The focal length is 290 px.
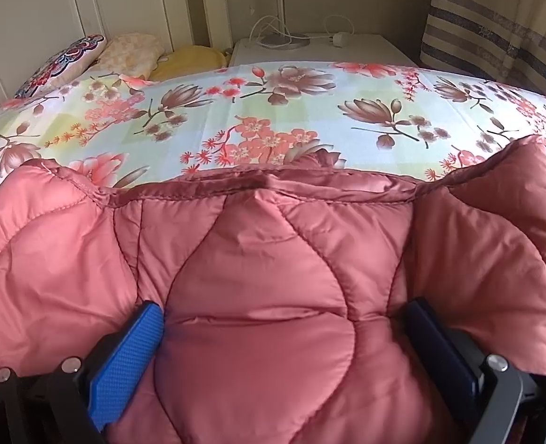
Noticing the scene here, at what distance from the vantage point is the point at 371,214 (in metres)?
0.119

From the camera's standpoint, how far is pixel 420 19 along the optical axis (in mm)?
763

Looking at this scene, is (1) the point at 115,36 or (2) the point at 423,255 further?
(1) the point at 115,36

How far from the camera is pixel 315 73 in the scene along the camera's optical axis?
0.288m

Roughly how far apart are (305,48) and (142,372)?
2.816 ft

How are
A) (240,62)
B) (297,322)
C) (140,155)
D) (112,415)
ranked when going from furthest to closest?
(240,62) > (140,155) > (297,322) > (112,415)

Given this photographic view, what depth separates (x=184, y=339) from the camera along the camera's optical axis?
98 mm

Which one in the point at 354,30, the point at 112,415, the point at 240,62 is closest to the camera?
the point at 112,415

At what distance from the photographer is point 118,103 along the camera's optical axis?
28.8 centimetres

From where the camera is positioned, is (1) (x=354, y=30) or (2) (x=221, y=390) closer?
(2) (x=221, y=390)

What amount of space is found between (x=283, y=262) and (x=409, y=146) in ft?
0.530

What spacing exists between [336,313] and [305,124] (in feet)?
0.558

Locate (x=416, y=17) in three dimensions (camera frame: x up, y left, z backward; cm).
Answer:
(74.2, -51.0, -75.9)

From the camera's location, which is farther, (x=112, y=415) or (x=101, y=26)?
(x=101, y=26)

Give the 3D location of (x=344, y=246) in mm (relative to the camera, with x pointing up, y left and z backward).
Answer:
(-9, -27, -109)

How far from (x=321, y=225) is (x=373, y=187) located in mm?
36

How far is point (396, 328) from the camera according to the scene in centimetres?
9.9

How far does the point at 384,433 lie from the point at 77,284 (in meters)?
0.127

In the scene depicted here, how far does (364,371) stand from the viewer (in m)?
0.085

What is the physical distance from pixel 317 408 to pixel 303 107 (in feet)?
0.760

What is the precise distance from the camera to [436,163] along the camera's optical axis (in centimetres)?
19.3

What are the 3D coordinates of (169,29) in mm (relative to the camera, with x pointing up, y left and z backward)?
(632, 347, -763)

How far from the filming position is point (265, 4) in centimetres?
74.9
